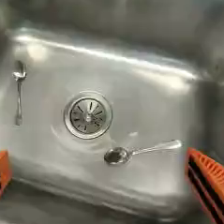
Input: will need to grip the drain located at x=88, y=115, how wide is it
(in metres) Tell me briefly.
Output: The span of the drain located at x=88, y=115 from edge to edge is 0.116 meters.
